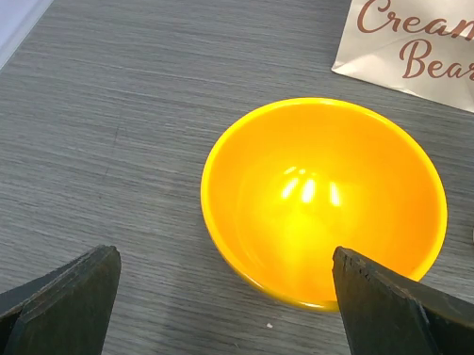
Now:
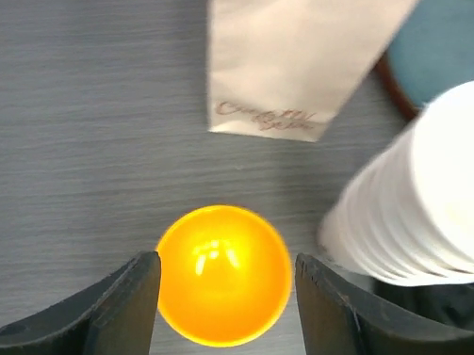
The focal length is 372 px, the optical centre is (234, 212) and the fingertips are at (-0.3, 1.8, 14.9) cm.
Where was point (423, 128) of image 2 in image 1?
out of view
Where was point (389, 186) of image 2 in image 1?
out of view
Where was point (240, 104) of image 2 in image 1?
[399, 2]
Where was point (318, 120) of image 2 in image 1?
out of view
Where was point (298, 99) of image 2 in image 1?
out of view
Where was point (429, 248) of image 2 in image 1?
out of view
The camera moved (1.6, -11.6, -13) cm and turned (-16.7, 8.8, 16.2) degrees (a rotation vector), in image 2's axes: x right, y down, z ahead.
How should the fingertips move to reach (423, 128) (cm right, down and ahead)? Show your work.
Same point in image 1: out of view, so can't triangulate
Estimated depth ≈ 15.9 cm
Right of the camera = (x - centre x) * depth / focal length = (423 - 234) * 15.9 / 372 = 8.1 cm
Down from the camera = (y - centre y) * depth / focal length = (128 - 212) * 15.9 / 372 = -3.6 cm
From the fingertips = (right, down, depth) - fingertips = (8.1, -3.6, 15.9) - (-0.3, 1.8, 14.9) = (8.4, -5.4, 1.0) cm
Between the fingers? no
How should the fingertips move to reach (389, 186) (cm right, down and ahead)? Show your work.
Same point in image 1: out of view, so can't triangulate
Estimated depth ≈ 17.9 cm
Right of the camera = (x - centre x) * depth / focal length = (389 - 234) * 17.9 / 372 = 7.5 cm
Down from the camera = (y - centre y) * depth / focal length = (186 - 212) * 17.9 / 372 = -1.3 cm
From the fingertips = (right, down, depth) - fingertips = (7.5, -1.3, 17.9) - (-0.3, 1.8, 14.9) = (7.8, -3.1, 3.0) cm
Between the fingers? no
